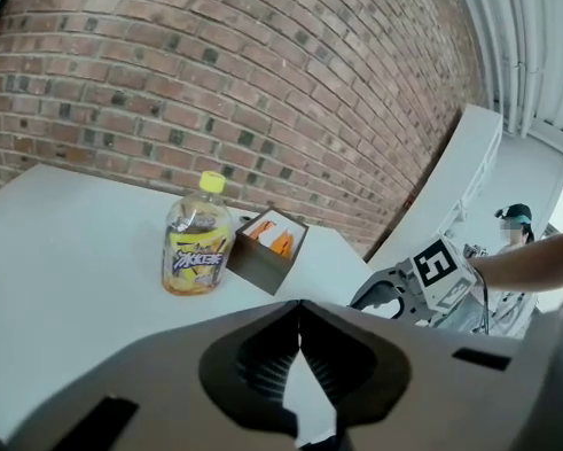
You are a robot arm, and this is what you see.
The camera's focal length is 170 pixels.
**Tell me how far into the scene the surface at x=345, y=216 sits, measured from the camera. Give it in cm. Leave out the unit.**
89.4

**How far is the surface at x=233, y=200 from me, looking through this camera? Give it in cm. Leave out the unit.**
60.4

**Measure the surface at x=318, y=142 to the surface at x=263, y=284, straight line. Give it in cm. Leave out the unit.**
51.1

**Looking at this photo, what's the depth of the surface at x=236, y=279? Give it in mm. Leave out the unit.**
351

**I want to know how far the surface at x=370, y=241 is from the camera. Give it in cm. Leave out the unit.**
118.9

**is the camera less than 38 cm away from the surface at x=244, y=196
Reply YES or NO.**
NO

